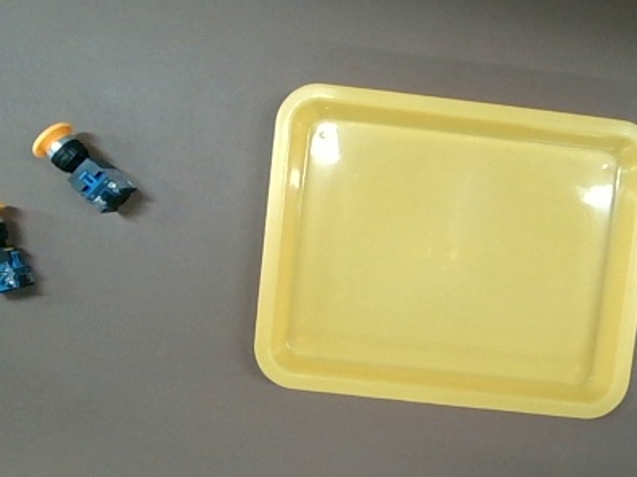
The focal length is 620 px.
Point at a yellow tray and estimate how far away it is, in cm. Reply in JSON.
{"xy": [454, 252], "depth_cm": 57.2}
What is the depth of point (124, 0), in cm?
55.0
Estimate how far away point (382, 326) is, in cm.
57.5
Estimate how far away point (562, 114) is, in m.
0.553
